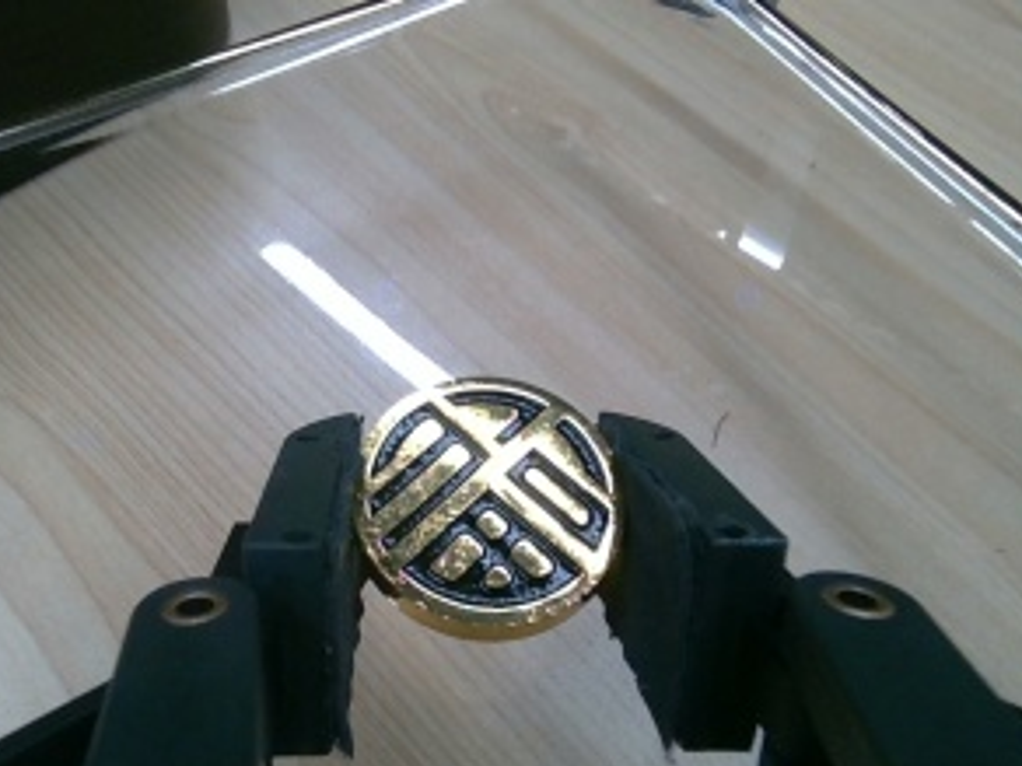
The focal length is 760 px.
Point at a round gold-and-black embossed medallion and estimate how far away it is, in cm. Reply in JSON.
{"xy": [488, 512], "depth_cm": 8.9}
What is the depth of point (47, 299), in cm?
18.4
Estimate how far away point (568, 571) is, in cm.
8.5
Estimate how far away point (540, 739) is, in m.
0.150
